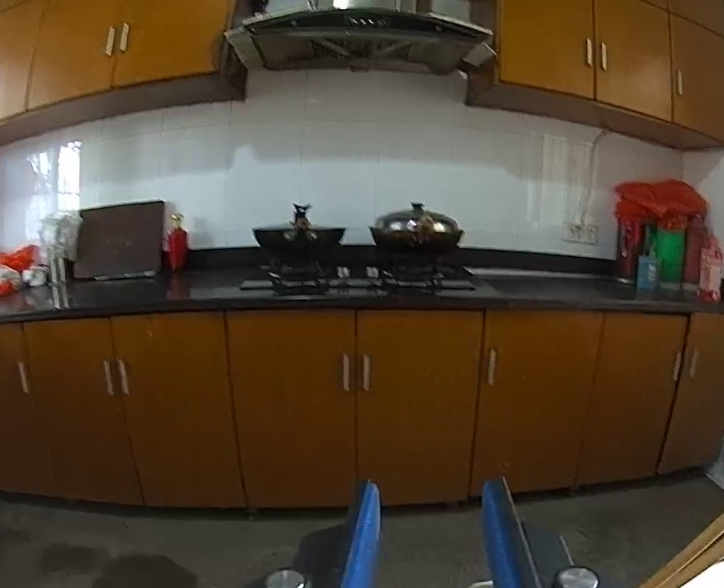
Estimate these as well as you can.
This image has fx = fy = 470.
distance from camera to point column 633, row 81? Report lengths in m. 1.448 metres.
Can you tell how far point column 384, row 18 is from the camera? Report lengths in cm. 130.8 centimetres or so.
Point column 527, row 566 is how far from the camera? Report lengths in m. I'd say 0.074 metres.
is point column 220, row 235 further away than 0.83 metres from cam Yes
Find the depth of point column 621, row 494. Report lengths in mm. 1497 millimetres from the camera.
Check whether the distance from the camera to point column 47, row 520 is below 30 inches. No
